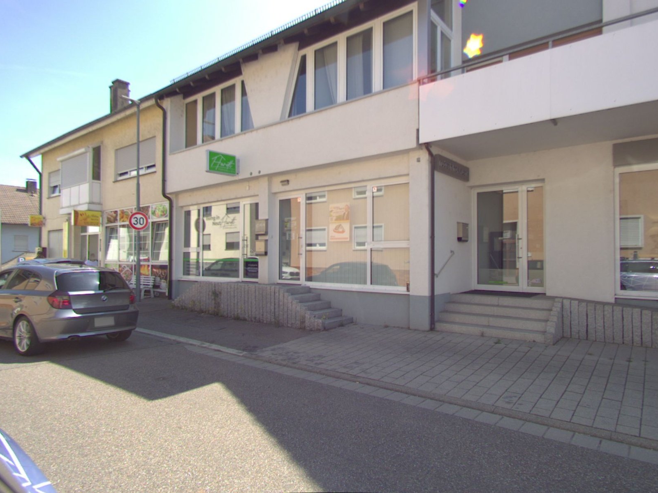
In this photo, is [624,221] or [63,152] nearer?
[624,221]

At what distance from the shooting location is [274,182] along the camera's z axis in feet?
35.0

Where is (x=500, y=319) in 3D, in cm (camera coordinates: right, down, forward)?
(313, 130, 744)

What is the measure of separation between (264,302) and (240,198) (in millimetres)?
3556

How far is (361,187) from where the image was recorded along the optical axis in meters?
9.15

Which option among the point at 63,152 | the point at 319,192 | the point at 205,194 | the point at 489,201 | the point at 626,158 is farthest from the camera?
the point at 63,152

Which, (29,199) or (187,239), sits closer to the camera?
(187,239)

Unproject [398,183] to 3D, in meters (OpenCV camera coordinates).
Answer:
(1.45, -1.28, 8.51)

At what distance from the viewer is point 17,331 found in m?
6.57

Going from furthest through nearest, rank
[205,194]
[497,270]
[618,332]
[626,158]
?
[205,194], [497,270], [626,158], [618,332]

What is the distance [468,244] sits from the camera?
9.32 m

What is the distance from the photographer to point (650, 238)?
35.5ft

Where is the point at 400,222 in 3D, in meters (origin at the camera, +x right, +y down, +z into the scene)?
(1.56, -0.51, 8.88)

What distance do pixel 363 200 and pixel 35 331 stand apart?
6.53m

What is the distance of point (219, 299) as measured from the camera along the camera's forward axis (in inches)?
404

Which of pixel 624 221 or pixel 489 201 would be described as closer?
pixel 624 221

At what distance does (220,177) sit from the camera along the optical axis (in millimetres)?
11517

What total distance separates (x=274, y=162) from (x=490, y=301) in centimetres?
584

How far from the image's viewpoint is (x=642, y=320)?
6.45 metres

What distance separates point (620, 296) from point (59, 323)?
31.3 ft

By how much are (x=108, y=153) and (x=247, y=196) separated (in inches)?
355

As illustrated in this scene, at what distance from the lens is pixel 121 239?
53.7 feet

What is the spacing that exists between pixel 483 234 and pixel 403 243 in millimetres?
2788
